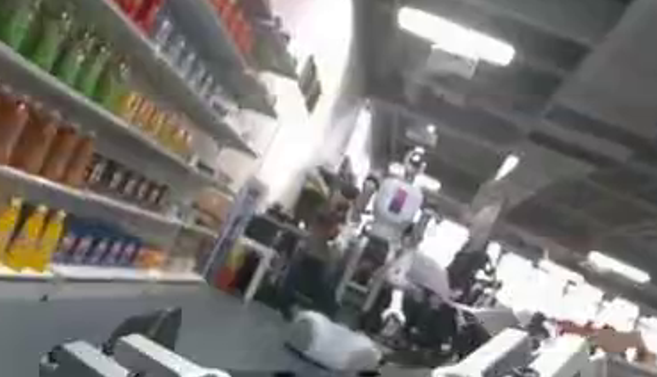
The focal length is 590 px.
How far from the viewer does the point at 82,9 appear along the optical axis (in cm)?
197.1

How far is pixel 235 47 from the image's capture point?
3.03m

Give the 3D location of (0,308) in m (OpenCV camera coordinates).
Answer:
(-1.103, 0.404, 1.908)

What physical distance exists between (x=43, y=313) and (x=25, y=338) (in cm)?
34.7

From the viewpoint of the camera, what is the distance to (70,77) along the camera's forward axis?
1.92 metres

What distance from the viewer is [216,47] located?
120.85 inches

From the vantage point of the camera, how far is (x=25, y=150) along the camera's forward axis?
1956 millimetres

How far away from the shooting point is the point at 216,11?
2634mm

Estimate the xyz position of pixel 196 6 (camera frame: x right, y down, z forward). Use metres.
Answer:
(-0.588, -0.810, 2.569)

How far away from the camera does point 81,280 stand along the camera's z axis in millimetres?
2498

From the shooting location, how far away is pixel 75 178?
227.8cm

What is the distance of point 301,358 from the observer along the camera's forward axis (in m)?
3.95

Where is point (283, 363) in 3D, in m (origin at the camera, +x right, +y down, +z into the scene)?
(-0.267, 1.024, 3.461)

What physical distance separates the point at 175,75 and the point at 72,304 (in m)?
1.08

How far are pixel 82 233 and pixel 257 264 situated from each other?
3.01 metres
